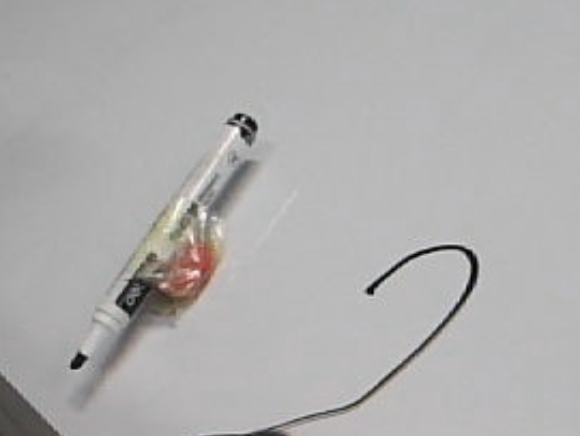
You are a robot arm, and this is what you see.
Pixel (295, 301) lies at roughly 16.7 inches from the camera.
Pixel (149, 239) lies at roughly 18.0 inches from the camera.
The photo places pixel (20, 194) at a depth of 23.7 inches.
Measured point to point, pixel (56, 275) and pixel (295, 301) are 6.2 inches apart.
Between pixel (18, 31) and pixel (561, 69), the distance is 18.1 inches.
